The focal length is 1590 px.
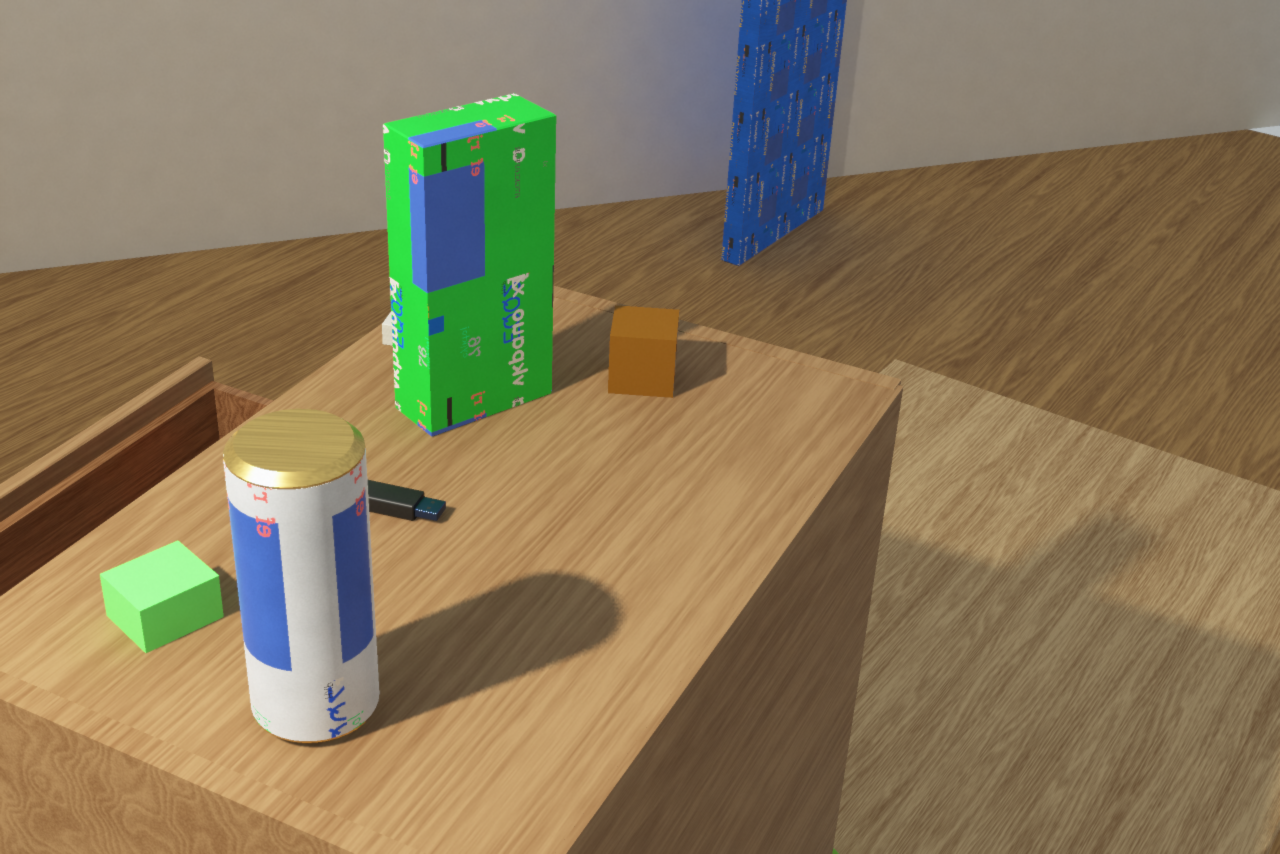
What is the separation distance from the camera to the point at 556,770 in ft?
2.129

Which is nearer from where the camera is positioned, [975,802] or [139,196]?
[975,802]

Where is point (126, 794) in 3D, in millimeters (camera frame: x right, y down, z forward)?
(-213, 152, 660)

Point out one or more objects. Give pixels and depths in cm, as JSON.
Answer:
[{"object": "block", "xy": [162, 596], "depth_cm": 69.6}, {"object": "plug", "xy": [402, 502], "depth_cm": 78.8}]

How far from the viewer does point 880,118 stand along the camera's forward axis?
442.3 cm

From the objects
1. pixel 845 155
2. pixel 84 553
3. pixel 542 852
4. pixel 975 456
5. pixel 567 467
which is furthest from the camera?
pixel 845 155

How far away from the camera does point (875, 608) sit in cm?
164.3

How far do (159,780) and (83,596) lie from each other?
0.409ft

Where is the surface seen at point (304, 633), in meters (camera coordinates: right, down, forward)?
(-0.131, 0.080, 0.620)

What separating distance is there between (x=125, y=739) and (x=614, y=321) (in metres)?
0.368

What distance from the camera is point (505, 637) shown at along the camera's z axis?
719mm

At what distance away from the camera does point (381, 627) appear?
721 mm

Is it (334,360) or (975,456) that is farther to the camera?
(975,456)

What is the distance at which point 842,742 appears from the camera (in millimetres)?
1052

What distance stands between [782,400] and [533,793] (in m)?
0.338

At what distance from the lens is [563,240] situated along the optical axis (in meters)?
4.040

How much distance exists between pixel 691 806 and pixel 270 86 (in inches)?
129.22

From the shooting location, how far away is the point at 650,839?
70.9 centimetres
